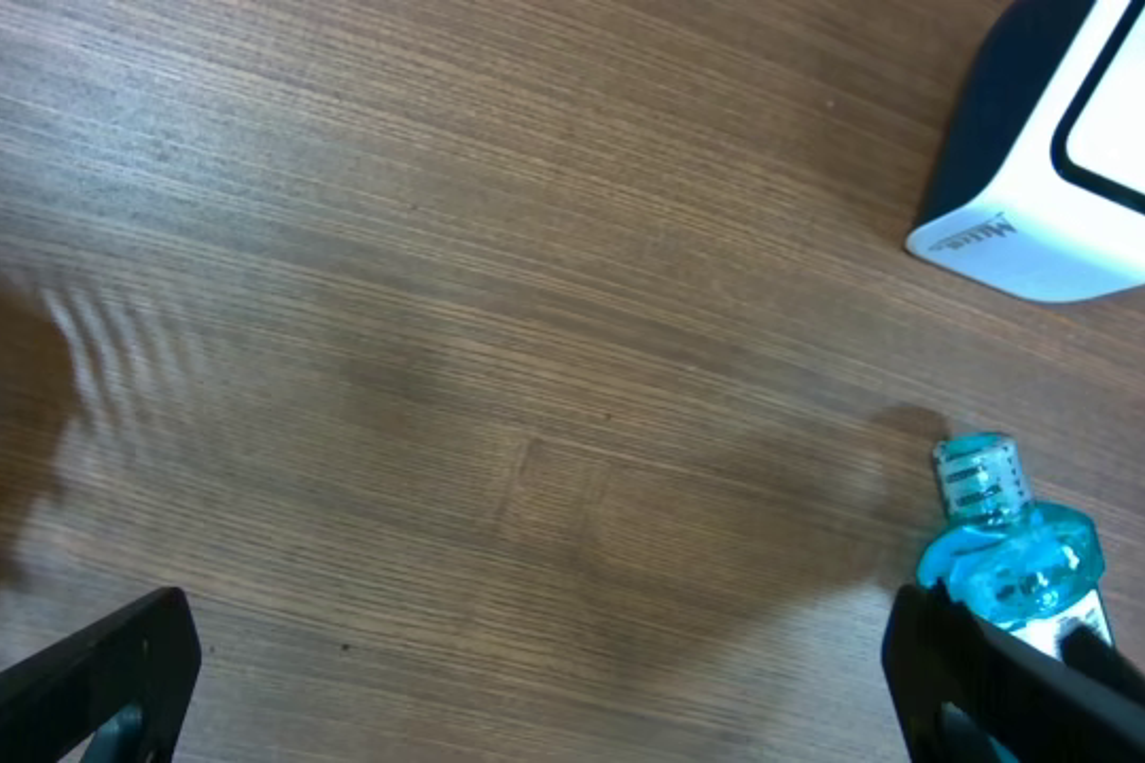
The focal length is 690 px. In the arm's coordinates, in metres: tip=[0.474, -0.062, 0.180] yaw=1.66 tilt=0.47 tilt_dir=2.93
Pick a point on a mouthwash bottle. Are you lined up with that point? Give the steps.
Mouthwash bottle: at (1016, 554)
Where the gripper would land: (471, 458)
Gap right in the picture ≈ 0.224 m
Gap up in the picture ≈ -0.038 m
Picture right, in the arm's axes = (cos(yaw), sin(yaw)) = (cos(1.66), sin(1.66)) = (-0.089, 0.996)
Picture up, in the arm's axes = (-sin(yaw), cos(yaw)) = (-0.996, -0.089)
Move = gap right × picture right + gap up × picture up = 0.224 × (-0.089, 0.996) + (-0.038) × (-0.996, -0.089) = (0.018, 0.226) m
Goal = tip + move = (0.474, -0.062) + (0.018, 0.226) = (0.492, 0.164) m
Length of the move = √(0.018² + 0.226²) = 0.227 m
Lined up (within 0.02 m)? 0.227 ≥ 0.02, so no
